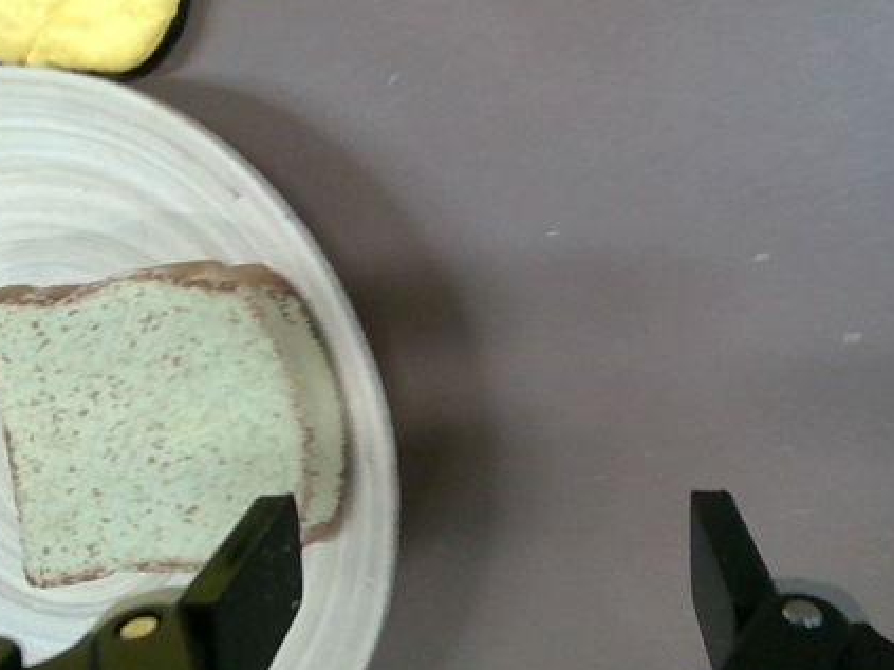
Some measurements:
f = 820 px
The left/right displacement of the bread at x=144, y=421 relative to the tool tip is 13.3 cm left.
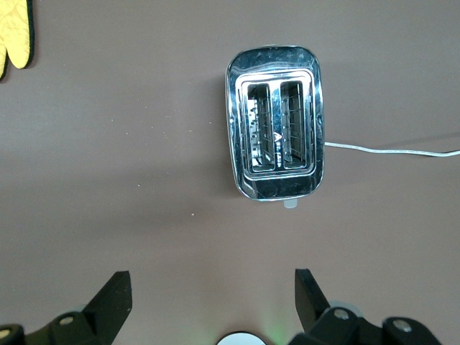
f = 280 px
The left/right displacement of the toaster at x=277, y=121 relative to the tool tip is 8.6 cm right.
